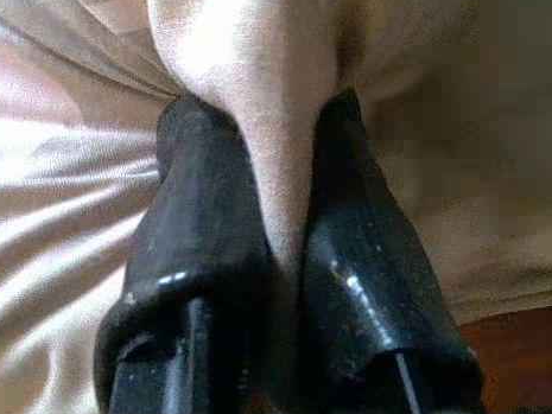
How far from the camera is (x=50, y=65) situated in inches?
3.57

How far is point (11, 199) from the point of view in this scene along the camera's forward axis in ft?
0.31

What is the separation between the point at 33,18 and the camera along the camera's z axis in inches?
3.36

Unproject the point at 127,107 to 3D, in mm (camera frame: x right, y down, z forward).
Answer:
(-29, -19, 90)

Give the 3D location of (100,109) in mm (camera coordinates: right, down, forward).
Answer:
(-35, -19, 92)

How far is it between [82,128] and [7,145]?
0.02m

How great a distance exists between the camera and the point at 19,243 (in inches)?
3.71

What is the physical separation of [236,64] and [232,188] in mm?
15

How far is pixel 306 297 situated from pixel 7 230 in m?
0.07

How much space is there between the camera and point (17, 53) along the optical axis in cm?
9.0

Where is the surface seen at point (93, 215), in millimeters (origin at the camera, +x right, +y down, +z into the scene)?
(-36, 2, 94)

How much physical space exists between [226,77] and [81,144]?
0.05 meters

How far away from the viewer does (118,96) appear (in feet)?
0.29

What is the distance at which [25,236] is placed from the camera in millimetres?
94

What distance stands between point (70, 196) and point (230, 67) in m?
0.06

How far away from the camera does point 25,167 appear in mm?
93

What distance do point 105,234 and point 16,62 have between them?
0.04 meters

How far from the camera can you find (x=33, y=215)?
9.4cm
